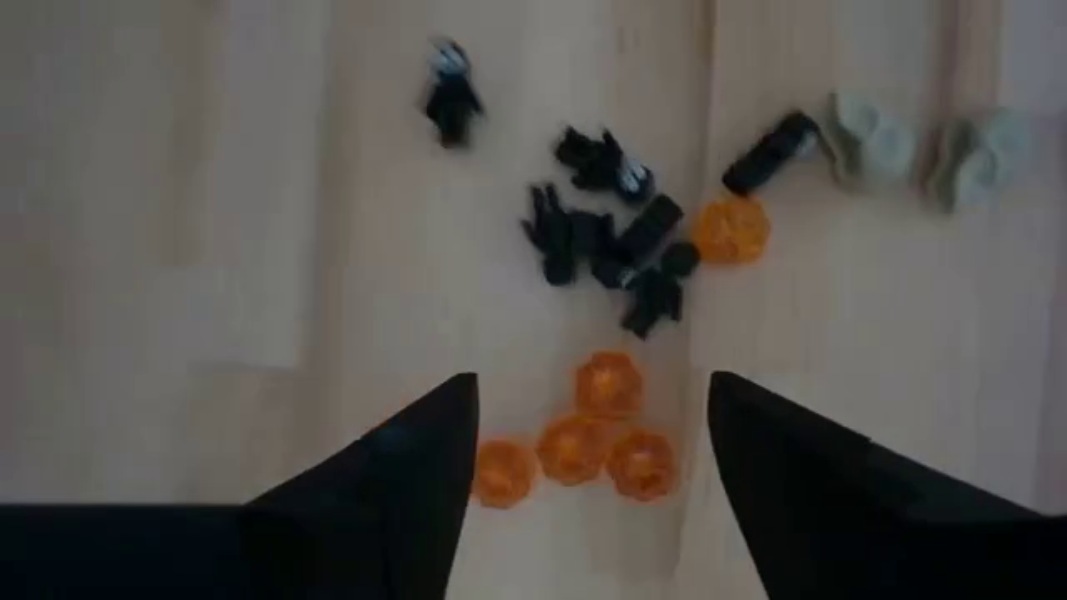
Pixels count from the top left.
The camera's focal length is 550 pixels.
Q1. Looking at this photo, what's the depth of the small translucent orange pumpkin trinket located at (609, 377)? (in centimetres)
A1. 18.3 cm

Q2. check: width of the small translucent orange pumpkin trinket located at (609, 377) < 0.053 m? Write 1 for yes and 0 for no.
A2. 1

